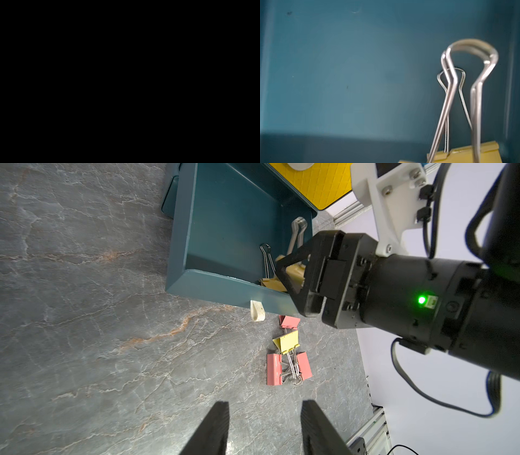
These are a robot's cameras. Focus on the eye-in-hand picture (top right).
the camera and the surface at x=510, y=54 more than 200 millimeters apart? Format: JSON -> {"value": false}
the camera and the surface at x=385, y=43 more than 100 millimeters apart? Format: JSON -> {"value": true}
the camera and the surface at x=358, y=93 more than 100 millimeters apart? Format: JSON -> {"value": true}
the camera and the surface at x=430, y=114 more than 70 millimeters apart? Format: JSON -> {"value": true}
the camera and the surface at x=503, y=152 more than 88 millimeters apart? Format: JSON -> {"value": true}
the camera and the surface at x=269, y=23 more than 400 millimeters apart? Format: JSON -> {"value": false}
